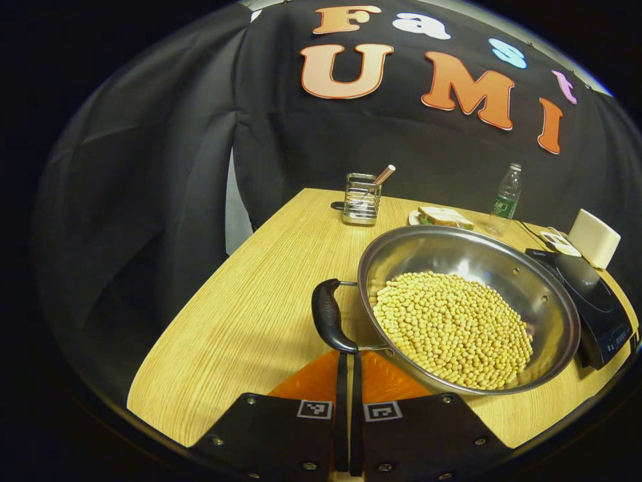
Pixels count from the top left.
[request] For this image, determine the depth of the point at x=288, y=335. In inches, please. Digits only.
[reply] 7.9
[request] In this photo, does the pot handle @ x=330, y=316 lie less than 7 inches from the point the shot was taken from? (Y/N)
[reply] Y
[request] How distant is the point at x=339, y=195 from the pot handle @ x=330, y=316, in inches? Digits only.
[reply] 21.2
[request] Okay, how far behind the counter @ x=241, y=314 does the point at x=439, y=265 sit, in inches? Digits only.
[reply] 2.6
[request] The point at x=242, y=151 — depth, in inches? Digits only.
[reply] 26.7
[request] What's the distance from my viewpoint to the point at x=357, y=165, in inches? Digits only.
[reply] 27.1
